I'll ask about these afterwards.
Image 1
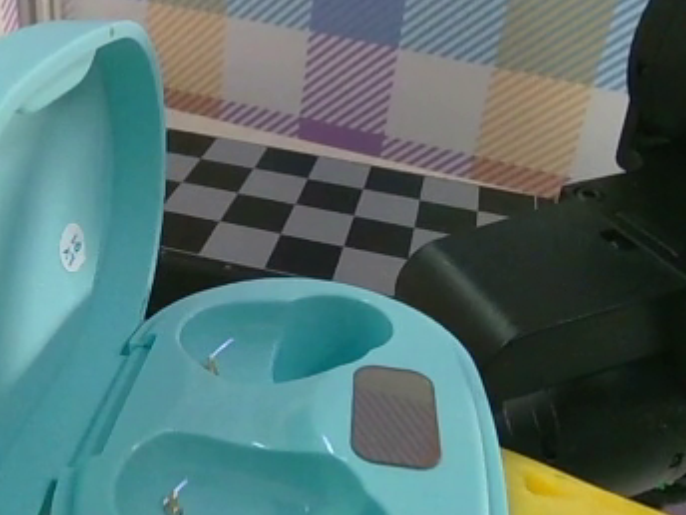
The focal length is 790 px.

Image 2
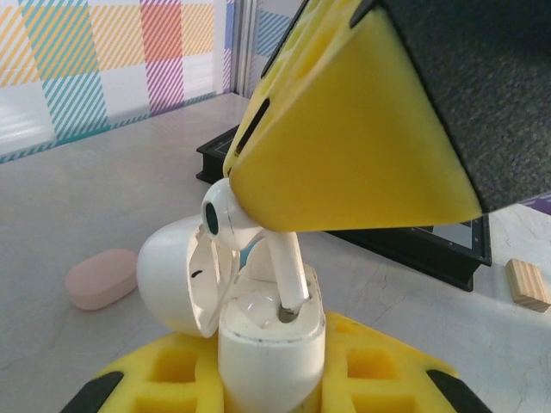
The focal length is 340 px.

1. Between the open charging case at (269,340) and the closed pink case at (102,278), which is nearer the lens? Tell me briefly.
The open charging case is the nearer one.
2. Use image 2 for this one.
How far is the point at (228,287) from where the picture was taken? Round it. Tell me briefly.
I'd estimate 7 cm.
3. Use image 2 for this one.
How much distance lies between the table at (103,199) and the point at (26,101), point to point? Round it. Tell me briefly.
About 19 cm, straight-line.
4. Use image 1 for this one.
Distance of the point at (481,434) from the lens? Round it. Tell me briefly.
8 cm or so.
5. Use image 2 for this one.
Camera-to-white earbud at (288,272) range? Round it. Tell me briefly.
7 cm.
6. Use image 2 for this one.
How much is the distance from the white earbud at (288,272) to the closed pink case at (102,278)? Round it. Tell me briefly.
26 cm
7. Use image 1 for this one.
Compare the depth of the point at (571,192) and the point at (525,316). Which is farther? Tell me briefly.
I think the point at (571,192).
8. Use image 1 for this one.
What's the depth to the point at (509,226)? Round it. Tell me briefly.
18 cm from the camera.
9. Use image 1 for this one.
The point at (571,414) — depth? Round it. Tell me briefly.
17 cm, roughly.
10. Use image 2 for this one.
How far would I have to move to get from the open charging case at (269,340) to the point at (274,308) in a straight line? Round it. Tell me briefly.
It's about 1 cm.
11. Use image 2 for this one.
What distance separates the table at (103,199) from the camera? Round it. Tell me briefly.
The camera is 40 cm from the table at (103,199).
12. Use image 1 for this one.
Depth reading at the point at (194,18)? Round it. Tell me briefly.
It's 77 cm away.
